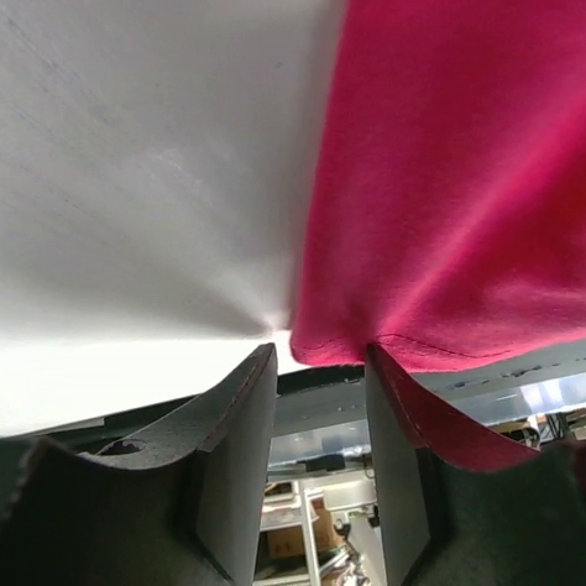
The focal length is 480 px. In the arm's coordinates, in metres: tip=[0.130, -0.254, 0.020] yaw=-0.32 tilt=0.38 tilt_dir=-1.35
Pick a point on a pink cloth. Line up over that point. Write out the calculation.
Pink cloth: at (514, 193)
Where the gripper would land: (311, 360)
Offset right in the image ≈ 0.037 m
Offset up in the image ≈ 0.077 m
Image right, in the arm's axes = (cos(yaw), sin(yaw)) = (cos(-0.32), sin(-0.32)) = (0.949, -0.315)
Image up, in the arm's axes = (-sin(yaw), cos(yaw)) = (0.315, 0.949)
Move = offset right × image right + offset up × image up = 0.037 × (0.949, -0.315) + 0.077 × (0.315, 0.949) = (0.059, 0.061) m
Target = tip + move = (0.130, -0.254) + (0.059, 0.061) = (0.189, -0.193) m
Distance to move = √(0.059² + 0.061²) = 0.085 m
Already lined up (within 0.02 m)? 0.085 ≥ 0.02, so no
